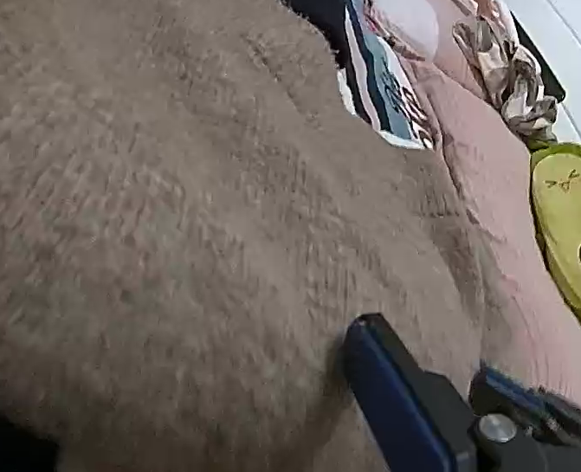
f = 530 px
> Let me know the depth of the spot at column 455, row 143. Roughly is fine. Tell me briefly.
Looks like 77 centimetres.
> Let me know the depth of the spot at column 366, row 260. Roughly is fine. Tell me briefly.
Looks like 16 centimetres.
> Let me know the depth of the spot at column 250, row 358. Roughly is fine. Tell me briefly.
Looks like 11 centimetres.
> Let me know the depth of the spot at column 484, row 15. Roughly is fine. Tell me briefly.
Looks like 107 centimetres.
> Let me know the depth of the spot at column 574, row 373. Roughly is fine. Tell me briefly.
Looks like 54 centimetres.
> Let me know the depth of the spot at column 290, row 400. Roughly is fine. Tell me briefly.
Looks like 11 centimetres.
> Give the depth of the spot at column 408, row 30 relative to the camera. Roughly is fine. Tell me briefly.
Roughly 90 centimetres.
